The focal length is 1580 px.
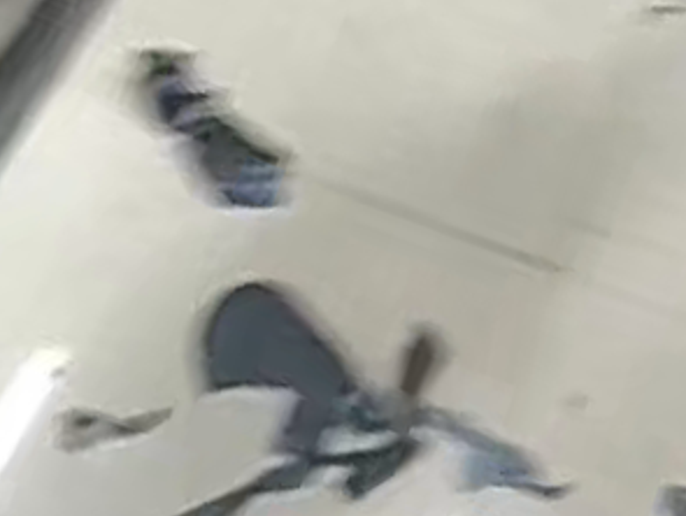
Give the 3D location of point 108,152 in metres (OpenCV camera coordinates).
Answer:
(-0.250, -0.114, 1.703)

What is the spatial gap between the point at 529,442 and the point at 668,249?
1.090ft

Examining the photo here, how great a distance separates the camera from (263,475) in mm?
1562

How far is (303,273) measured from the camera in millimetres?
1683

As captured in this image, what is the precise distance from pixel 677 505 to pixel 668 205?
15.94 inches

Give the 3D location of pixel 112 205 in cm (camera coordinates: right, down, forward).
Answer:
(-23.9, -5.5, 166.9)

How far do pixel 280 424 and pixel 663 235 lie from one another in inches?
20.75

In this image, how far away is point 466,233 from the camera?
1.783m

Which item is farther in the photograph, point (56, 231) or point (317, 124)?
point (317, 124)

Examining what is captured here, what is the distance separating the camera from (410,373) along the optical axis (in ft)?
5.409

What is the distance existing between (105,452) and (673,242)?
0.687 metres

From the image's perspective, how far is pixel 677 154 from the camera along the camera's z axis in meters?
1.896

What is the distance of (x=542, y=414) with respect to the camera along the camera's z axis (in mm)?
1634

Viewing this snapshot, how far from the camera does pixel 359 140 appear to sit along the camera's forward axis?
1872 millimetres

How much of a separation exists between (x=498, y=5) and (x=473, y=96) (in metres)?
0.146

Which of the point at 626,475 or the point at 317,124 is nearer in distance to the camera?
the point at 626,475

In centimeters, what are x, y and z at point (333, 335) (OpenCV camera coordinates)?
(-0.9, 8.0, 164.8)

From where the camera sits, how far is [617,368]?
1.684 meters

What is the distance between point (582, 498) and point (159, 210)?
0.528 metres

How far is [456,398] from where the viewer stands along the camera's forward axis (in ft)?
5.381
